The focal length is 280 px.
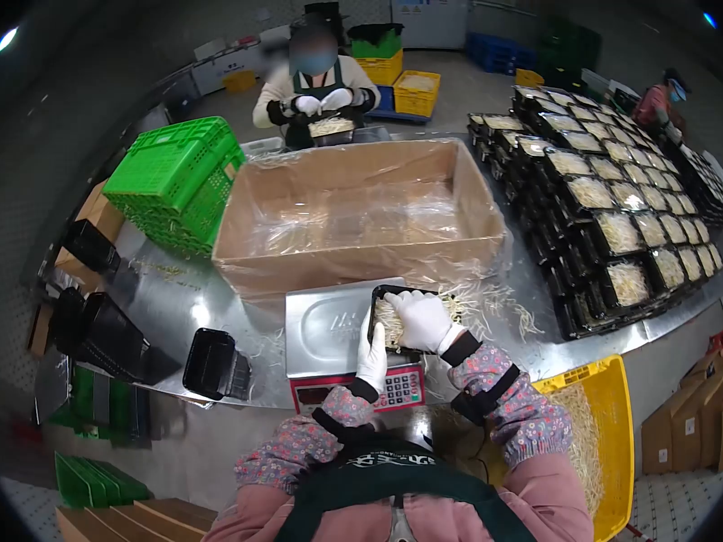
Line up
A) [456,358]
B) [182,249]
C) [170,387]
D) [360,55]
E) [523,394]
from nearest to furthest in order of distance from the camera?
[523,394]
[456,358]
[170,387]
[182,249]
[360,55]

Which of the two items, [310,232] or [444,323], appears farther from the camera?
[310,232]

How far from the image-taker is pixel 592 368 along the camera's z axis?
506mm

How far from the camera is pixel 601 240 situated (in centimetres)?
45.8

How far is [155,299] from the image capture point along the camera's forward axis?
81.0 centimetres

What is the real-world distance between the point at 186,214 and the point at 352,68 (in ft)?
2.976

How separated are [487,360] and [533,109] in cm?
100.2

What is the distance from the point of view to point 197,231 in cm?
75.5

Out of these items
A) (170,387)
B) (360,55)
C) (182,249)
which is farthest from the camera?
(360,55)

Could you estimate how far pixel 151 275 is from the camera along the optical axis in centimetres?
85.9

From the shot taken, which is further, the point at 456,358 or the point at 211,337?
the point at 211,337

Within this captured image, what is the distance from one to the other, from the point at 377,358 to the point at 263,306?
465 millimetres

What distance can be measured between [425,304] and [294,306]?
1.103 ft

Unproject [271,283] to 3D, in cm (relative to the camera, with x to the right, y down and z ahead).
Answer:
(-23.6, 3.3, 70.4)

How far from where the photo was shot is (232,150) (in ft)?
2.533

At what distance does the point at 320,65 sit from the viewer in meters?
0.871

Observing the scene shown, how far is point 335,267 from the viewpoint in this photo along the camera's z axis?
25.48 inches

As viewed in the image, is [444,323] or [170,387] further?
[170,387]

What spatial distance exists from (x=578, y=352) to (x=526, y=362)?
184 millimetres

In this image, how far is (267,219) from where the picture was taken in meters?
0.935

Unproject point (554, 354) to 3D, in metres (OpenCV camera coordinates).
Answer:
(0.536, 0.233, 0.613)

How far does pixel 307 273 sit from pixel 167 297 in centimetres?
58.4

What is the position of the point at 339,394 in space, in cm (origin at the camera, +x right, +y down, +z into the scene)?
(-3.6, 19.7, 41.3)
